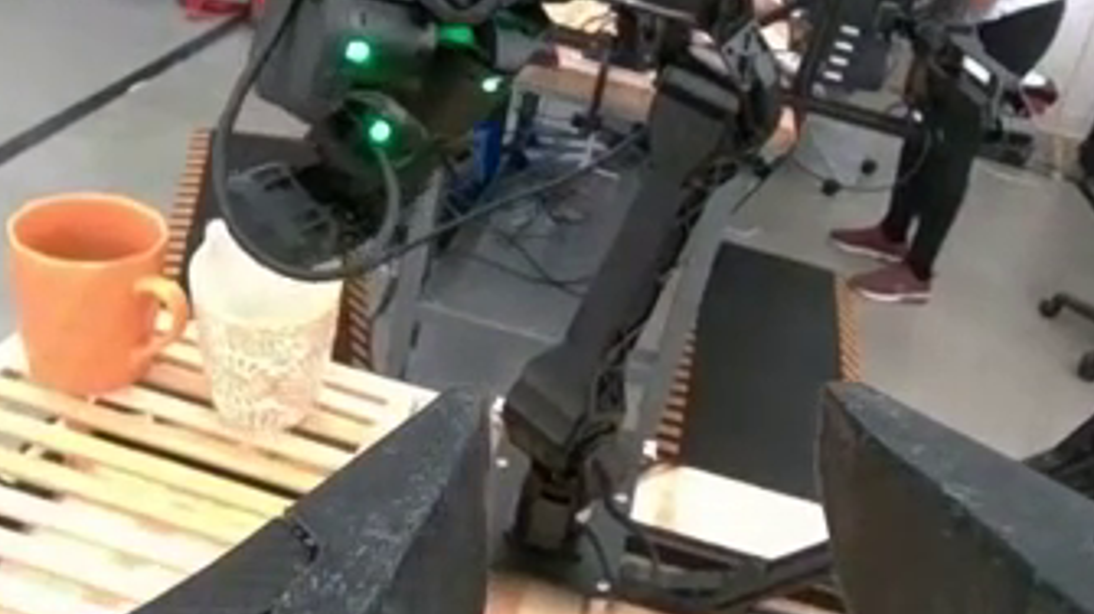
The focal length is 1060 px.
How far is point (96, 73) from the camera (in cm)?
390.9
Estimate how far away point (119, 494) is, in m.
0.589
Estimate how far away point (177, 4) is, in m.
4.843
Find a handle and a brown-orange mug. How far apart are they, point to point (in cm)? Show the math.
Handle: pixel (164, 289), depth ≈ 63.3 cm
Brown-orange mug: pixel (89, 285), depth ≈ 61.0 cm
Offset in the image plane ≈ 3.5 cm
Depth offset = 63.3 − 61.0 = 2.3 cm
Distance = √(offset in the image plane² + depth offset²) = √(3.5² + 2.3²) = 4.2 cm
